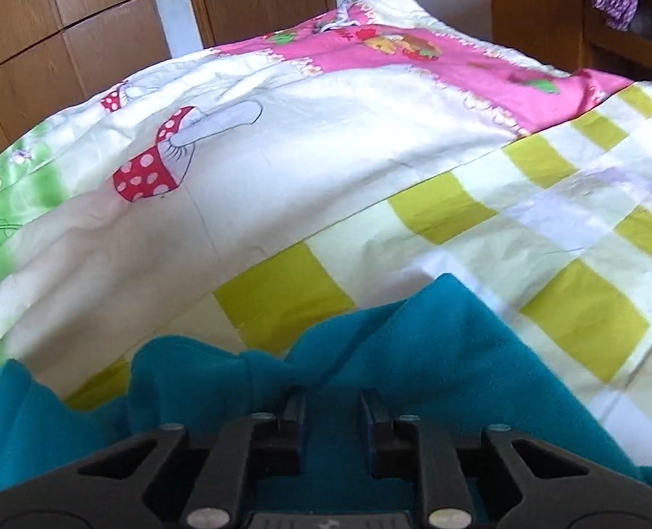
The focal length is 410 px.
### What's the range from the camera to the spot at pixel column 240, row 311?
19.5 cm

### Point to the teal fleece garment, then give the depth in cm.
column 436, row 354, 14.5 cm

